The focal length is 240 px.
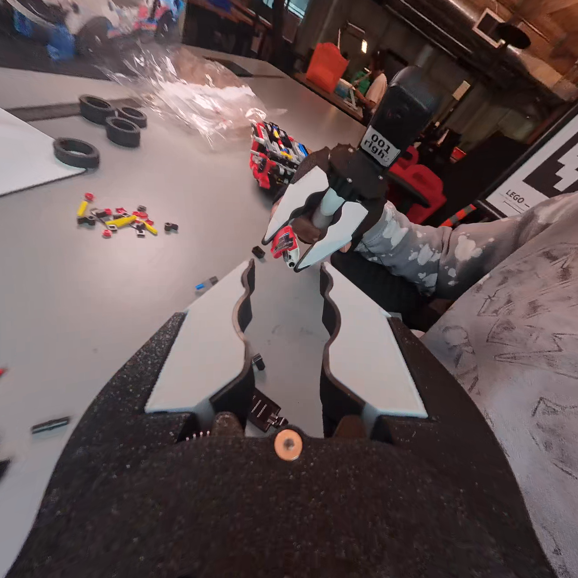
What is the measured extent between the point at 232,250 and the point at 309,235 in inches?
4.05

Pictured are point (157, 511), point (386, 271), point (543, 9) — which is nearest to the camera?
point (157, 511)

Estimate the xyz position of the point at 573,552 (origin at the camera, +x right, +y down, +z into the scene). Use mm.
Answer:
(180, 167, 154)

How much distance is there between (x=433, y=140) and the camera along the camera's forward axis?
13.627ft

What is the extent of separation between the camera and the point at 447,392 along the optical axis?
0.07 meters

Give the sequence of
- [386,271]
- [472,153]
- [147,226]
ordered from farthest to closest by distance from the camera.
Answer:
1. [472,153]
2. [386,271]
3. [147,226]

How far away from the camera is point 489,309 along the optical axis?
0.28m

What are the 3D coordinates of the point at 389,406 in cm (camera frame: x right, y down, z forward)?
(2.6, 3.1, 6.3)

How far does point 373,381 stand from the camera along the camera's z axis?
69 mm

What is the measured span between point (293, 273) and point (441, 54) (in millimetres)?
6748

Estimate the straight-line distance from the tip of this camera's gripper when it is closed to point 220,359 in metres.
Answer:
0.09

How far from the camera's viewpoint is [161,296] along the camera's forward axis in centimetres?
23.5

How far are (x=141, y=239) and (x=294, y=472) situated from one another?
0.947 ft

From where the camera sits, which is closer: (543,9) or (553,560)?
(553,560)

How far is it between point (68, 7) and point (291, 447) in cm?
64.3

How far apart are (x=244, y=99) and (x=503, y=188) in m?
0.64

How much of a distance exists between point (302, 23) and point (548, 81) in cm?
436.5

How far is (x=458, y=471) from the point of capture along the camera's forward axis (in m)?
0.05

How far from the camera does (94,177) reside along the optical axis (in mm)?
295

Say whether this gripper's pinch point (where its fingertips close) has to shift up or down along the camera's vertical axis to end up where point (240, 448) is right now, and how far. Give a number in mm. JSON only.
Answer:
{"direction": "down", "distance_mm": 48}

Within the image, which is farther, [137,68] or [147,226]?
[137,68]

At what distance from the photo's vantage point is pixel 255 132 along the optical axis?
1.457 feet

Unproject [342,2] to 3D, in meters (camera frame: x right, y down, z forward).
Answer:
(0.967, -5.210, 4.411)

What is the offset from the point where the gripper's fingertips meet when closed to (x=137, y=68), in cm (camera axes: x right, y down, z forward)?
(-29.0, -40.7, 31.1)

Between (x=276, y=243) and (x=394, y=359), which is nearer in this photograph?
(x=394, y=359)

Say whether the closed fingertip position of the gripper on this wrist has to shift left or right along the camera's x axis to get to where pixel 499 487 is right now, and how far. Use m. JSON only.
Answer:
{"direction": "right", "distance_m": 0.043}

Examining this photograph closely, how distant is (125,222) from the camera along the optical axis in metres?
0.27
